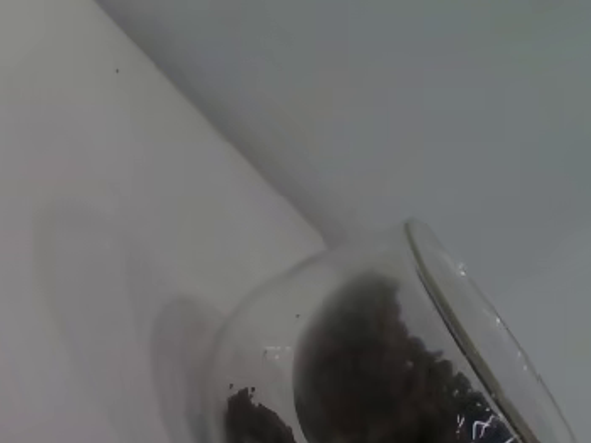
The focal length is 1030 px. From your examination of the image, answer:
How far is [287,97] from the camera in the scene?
0.491m

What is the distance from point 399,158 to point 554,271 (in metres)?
0.109

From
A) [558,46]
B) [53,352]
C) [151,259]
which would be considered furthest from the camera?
[558,46]

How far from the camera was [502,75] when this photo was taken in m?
0.482

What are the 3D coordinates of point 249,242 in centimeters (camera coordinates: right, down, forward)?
(-2.0, 0.9, 43.8)

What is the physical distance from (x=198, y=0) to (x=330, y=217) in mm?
130

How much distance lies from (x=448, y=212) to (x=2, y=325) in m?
0.322

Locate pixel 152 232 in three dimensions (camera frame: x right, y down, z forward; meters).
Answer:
(-0.049, 0.004, 0.355)

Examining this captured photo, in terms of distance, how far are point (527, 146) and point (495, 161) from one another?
1.6 cm

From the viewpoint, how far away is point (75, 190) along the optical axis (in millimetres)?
321

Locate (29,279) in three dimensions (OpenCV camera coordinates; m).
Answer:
(-0.069, 0.015, 0.264)

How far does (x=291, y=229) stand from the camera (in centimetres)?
50.2

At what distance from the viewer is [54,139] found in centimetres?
33.0

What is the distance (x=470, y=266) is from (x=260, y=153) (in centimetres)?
12.9

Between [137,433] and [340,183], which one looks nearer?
[137,433]

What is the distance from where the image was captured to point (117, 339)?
11.25 inches

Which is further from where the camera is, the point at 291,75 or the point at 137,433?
the point at 291,75

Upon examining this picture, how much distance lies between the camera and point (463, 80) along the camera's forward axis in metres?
0.483

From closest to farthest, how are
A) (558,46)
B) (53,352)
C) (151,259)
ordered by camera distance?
(53,352) → (151,259) → (558,46)

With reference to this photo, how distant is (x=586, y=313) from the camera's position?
566 mm

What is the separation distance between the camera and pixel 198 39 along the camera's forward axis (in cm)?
47.3

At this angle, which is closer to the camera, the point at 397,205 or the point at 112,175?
the point at 112,175

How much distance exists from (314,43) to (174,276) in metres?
0.168
